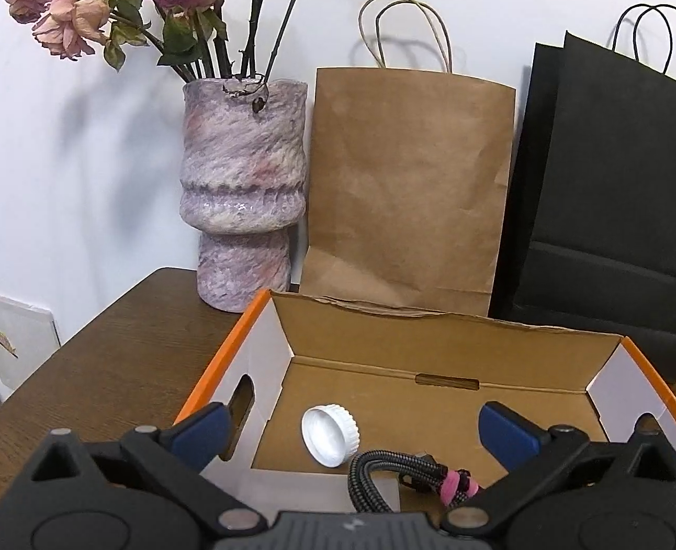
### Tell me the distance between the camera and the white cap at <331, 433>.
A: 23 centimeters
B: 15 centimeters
A: 23 centimeters

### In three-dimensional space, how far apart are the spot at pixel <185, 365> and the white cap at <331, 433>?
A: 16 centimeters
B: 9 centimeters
A: 16 centimeters

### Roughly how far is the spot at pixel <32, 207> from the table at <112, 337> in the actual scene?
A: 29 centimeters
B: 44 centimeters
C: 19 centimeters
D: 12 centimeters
B: 44 centimeters

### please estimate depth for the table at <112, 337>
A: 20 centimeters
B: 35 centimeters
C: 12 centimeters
B: 35 centimeters

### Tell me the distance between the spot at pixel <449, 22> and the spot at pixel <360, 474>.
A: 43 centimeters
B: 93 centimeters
A: 43 centimeters

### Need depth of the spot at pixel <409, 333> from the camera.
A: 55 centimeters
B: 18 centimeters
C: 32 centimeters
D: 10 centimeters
C: 32 centimeters

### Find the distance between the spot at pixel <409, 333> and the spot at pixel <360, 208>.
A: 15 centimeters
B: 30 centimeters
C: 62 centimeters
A: 15 centimeters

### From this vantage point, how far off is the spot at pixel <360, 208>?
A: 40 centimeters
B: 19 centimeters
A: 40 centimeters

